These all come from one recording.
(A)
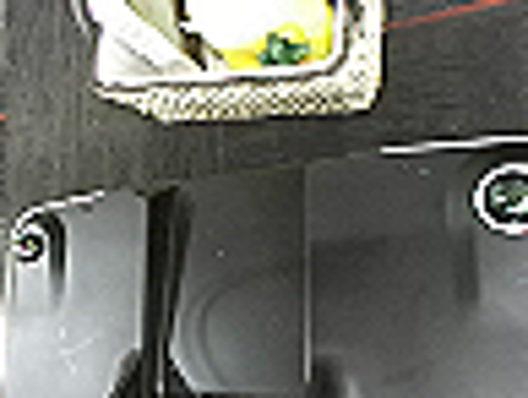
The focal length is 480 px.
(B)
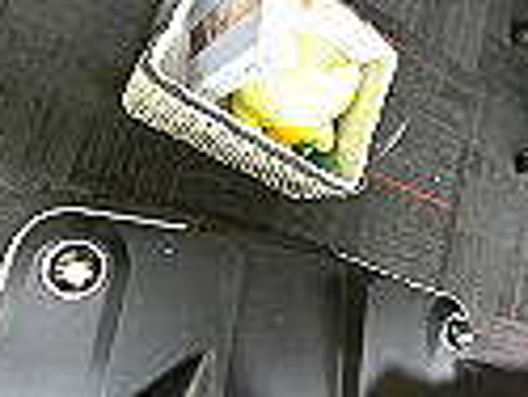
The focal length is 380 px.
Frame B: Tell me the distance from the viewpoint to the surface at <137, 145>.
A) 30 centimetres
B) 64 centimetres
B) 64 centimetres

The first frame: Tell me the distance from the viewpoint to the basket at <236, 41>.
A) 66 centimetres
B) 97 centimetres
A) 66 centimetres

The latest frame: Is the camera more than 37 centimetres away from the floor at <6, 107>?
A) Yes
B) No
A) Yes

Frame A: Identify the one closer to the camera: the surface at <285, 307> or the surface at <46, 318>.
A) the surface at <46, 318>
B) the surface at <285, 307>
B) the surface at <285, 307>

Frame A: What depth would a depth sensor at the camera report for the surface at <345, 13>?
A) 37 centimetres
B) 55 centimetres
B) 55 centimetres

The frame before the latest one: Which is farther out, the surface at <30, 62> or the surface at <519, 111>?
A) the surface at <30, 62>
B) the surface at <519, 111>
A) the surface at <30, 62>

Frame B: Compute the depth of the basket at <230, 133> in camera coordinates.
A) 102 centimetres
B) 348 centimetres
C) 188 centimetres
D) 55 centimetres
D) 55 centimetres

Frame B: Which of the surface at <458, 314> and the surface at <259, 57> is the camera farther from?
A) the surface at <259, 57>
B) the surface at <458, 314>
B) the surface at <458, 314>

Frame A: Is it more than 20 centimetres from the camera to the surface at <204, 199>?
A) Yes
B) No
A) Yes

